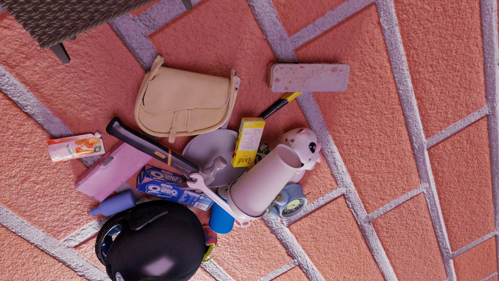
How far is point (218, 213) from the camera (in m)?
1.071
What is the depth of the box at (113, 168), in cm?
95.1
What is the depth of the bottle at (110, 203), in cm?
100.8
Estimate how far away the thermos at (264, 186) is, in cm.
98.8
